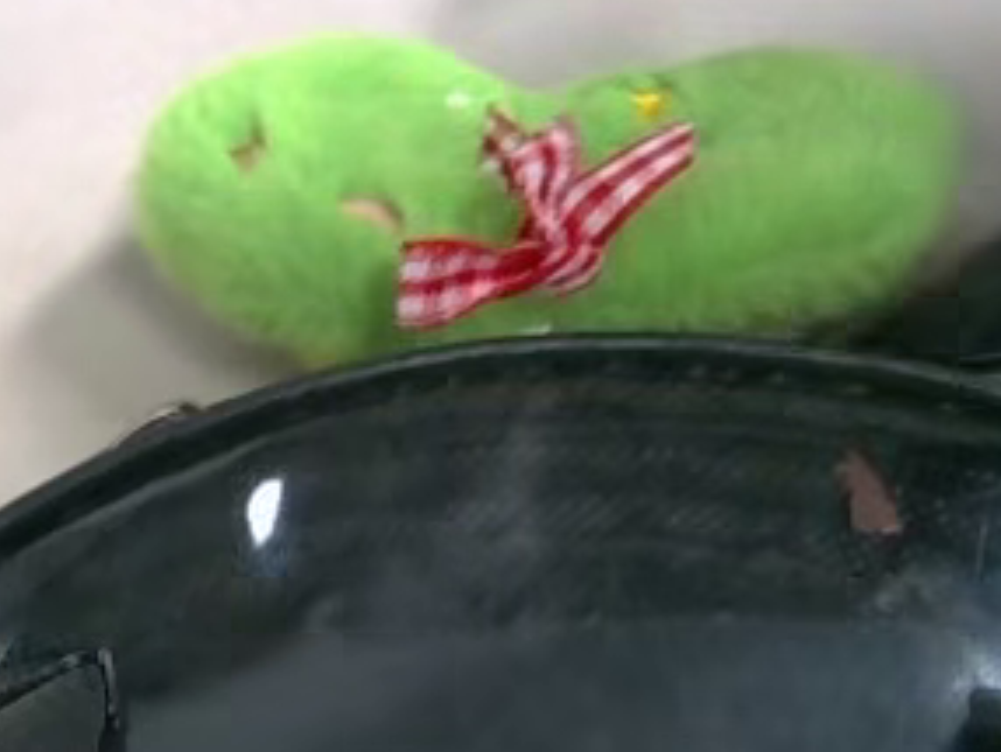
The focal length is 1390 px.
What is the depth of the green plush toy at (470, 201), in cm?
14.5
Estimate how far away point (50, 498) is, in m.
0.116
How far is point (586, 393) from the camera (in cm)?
12.3
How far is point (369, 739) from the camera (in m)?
0.108
